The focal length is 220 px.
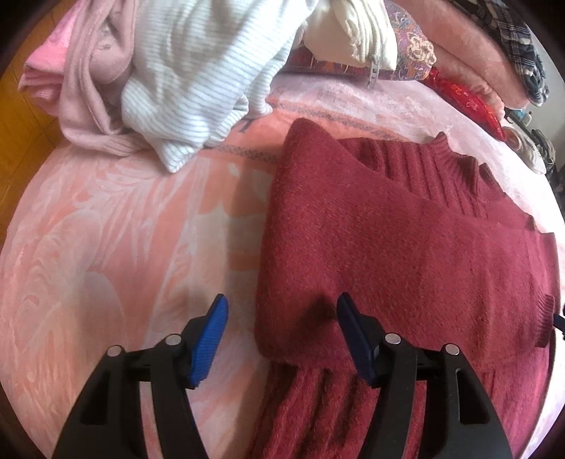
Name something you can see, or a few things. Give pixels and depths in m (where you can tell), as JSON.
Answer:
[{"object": "pale pink knitted garment", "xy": [85, 81]}, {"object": "red embroidered pouch", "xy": [466, 99]}, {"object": "purple patterned cushion", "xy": [417, 49]}, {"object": "zip", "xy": [374, 69], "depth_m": 0.192}, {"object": "dark red fuzzy knitted sweater", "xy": [406, 247], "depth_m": 0.137}]

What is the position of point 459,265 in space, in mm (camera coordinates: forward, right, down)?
(130, 143, 21)

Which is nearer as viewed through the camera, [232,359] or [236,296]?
[232,359]

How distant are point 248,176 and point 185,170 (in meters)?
0.071

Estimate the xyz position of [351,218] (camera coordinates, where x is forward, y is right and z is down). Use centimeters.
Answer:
(14.4, 4.8, -1.5)

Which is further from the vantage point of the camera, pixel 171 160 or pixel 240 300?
pixel 171 160

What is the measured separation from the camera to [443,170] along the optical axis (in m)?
0.194

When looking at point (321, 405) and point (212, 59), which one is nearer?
point (321, 405)

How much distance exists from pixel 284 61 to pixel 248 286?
0.236m

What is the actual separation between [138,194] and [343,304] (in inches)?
8.44

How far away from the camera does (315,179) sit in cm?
14.9

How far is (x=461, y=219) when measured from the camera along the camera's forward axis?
15.0 cm

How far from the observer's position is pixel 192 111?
5.95 inches

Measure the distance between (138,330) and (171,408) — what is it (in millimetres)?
121

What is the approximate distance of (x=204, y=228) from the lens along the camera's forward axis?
171 mm

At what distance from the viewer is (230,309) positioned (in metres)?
0.142

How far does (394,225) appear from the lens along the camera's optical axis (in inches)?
5.70

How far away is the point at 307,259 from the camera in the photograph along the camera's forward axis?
0.127 metres
